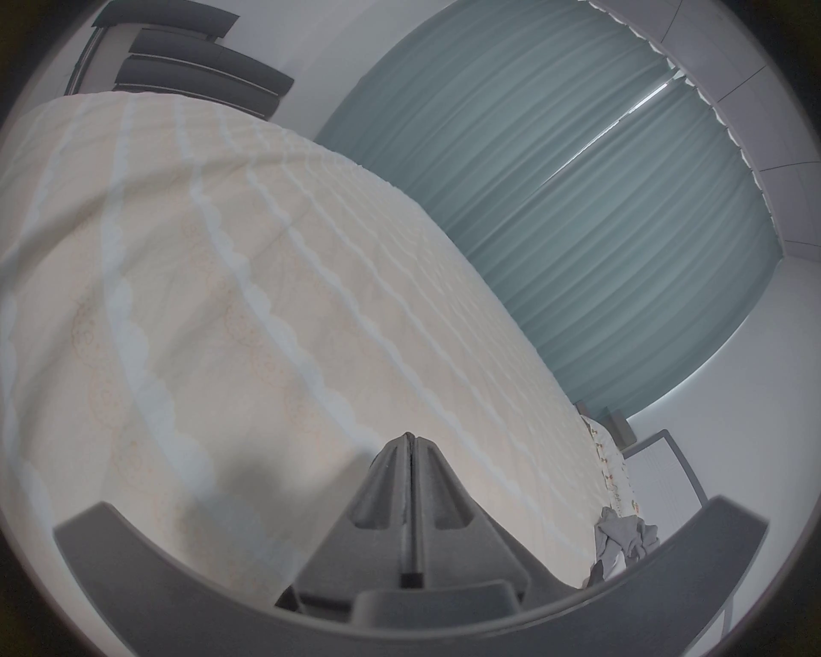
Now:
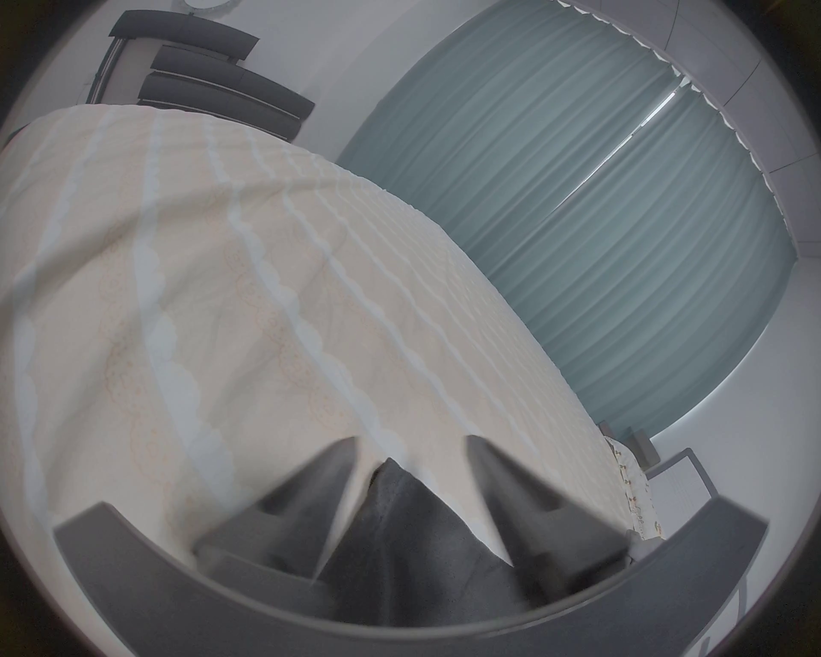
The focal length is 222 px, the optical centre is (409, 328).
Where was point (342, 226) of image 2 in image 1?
[307, 198]
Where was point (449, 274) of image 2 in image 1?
[422, 249]
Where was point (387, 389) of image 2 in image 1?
[334, 351]
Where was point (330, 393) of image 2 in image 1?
[273, 351]
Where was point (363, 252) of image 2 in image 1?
[326, 223]
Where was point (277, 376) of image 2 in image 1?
[222, 334]
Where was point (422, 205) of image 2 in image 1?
[403, 183]
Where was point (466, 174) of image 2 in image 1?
[448, 151]
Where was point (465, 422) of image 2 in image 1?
[421, 389]
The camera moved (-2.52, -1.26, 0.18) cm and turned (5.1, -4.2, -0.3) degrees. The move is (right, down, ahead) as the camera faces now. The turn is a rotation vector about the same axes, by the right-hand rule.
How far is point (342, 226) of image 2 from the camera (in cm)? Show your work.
Match in image 1: (307, 198)
Lens distortion: too large to triangulate
Depth ≈ 26.3 cm
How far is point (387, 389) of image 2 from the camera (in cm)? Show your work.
Match in image 1: (334, 351)
Lens distortion: small
With the camera's turn undone = (334, 351) rotated by (-5.1, 4.2, 0.3) degrees = (351, 370)
Shift in x = 351 - 387 = -36 px
Pixels from centre = 351 - 409 = -58 px
Depth = (focal length × move right - pixels from centre × move ahead) / shift = (222 × (-2.52) - (-58) × 0.18) / (-36) = (-559.44 - (-10.44)) / (-36) = -549 / (-36) = 15.2 cm
